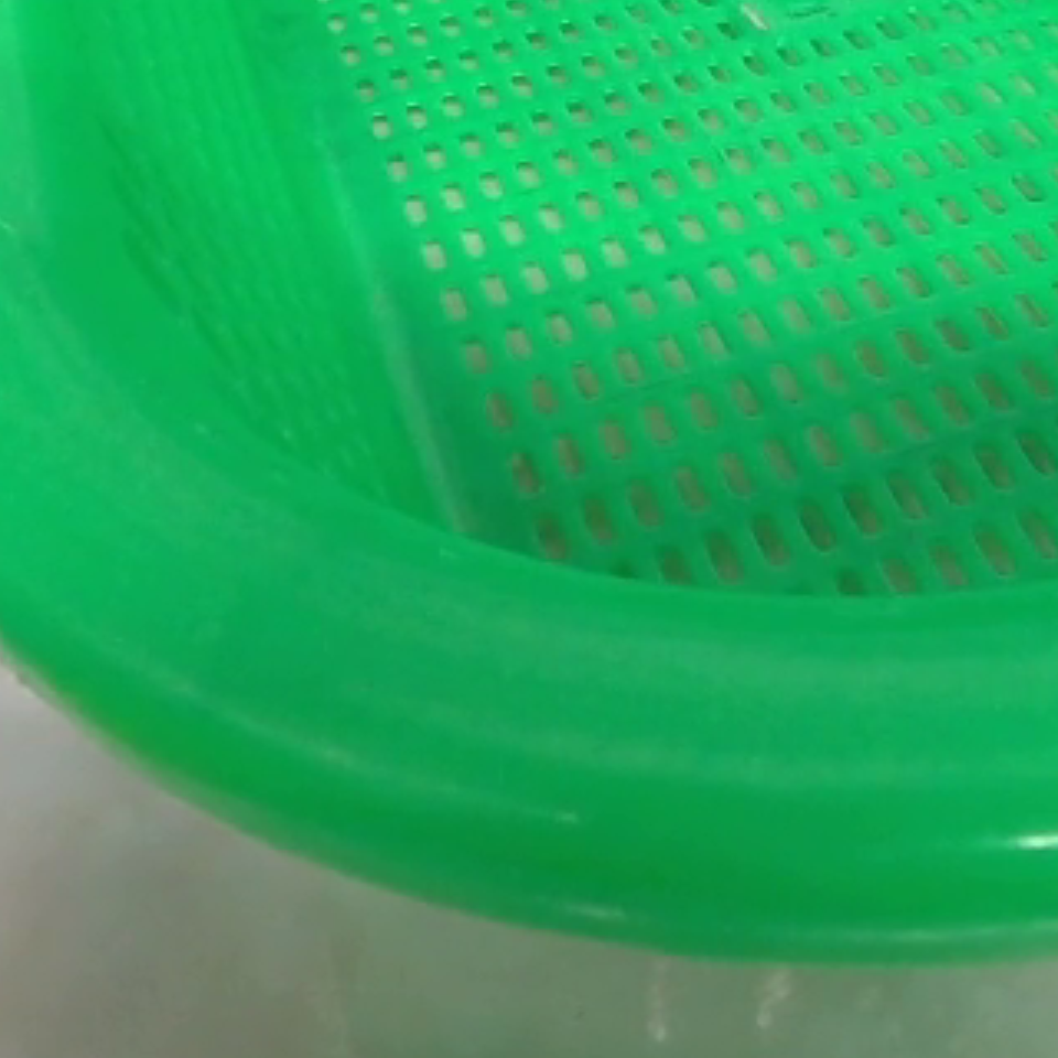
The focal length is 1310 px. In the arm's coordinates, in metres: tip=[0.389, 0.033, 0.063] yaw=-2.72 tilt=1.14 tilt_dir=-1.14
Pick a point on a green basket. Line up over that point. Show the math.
Green basket: pixel (619, 745)
Going straight down, the gripper lands at: (574, 965)
Error right in the image ≈ 0.003 m
Error up in the image ≈ -0.006 m (measured parallel to the ground, though from here the point appears above the landing spot)
Image right, in the arm's axes = (cos(yaw), sin(yaw)) = (cos(-2.72), sin(-2.72)) = (-0.912, -0.409)
Image up, in the arm's axes = (-sin(yaw), cos(yaw)) = (0.409, -0.912)
Move = error right × image right + error up × image up = 0.003 × (-0.912, -0.409) + (-0.006) × (0.409, -0.912) = (-0.005, 0.004) m
Target = tip + move = (0.389, 0.033) + (-0.005, 0.004) = (0.384, 0.037) m
Distance to move = √((-0.005)² + 0.004²) = 0.006 m
Lined up before moving (within 0.02 m)? 0.006 < 0.02, so yes
